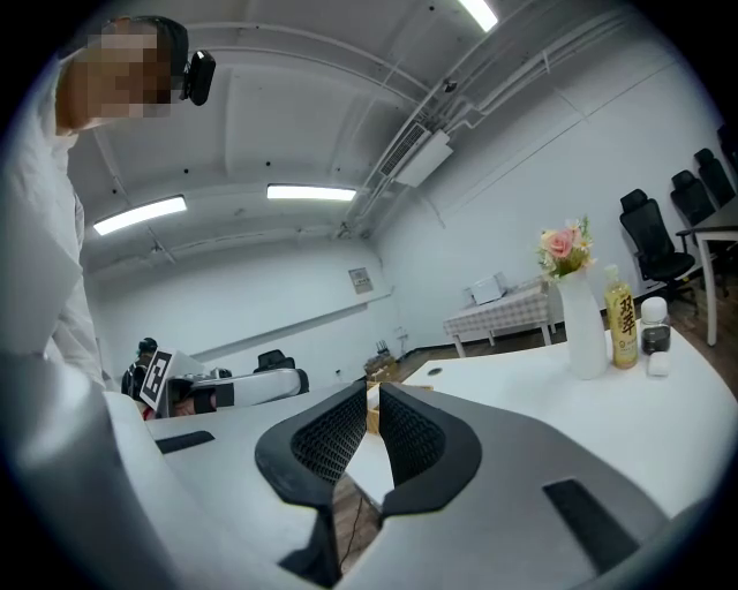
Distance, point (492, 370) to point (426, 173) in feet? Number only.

9.4

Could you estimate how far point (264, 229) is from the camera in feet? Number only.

8.3

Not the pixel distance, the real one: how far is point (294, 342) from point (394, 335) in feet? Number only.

6.7

